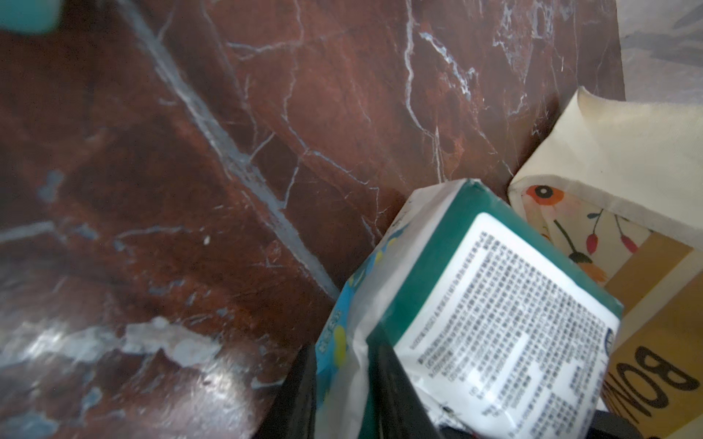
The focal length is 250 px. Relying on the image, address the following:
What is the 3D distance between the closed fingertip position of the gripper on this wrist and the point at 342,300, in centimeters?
2.5

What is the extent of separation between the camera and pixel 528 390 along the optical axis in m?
0.085

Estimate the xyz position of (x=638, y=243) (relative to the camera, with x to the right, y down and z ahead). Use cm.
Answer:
(19.1, 1.5, 16.3)

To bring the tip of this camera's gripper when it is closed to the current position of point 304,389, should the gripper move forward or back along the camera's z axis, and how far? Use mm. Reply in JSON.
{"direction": "back", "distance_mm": 24}

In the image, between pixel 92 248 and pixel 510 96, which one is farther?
pixel 510 96

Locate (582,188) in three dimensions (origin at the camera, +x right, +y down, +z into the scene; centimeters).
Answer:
(17.2, -2.1, 18.1)

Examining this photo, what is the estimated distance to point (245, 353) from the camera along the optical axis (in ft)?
0.329

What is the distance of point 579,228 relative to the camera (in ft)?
0.618

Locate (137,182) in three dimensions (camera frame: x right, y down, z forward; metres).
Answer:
(-0.065, -0.010, 0.075)

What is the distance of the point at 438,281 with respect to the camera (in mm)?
86

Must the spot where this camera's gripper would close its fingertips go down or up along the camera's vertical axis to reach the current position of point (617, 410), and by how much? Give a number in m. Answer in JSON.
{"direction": "down", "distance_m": 0.096}

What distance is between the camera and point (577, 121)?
22.7cm

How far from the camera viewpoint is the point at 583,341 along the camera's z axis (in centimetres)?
9.1

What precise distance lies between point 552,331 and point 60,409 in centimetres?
16.0

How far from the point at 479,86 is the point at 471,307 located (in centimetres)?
14.6

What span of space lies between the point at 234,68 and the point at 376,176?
0.242ft

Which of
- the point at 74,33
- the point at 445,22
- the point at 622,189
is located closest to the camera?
the point at 74,33

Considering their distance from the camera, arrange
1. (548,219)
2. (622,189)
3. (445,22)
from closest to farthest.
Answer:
(445,22)
(622,189)
(548,219)

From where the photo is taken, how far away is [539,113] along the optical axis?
221 mm

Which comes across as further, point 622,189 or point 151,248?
point 622,189

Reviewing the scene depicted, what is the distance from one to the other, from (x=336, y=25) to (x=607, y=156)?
10.01 inches

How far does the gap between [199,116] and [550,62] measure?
286mm

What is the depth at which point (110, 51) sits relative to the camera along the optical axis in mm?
69

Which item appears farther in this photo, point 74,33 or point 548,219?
point 548,219

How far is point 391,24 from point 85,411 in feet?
0.596

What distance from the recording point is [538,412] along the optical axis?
0.085 metres

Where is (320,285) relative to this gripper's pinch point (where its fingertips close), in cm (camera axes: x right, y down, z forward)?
(-1.4, -2.1, 2.1)
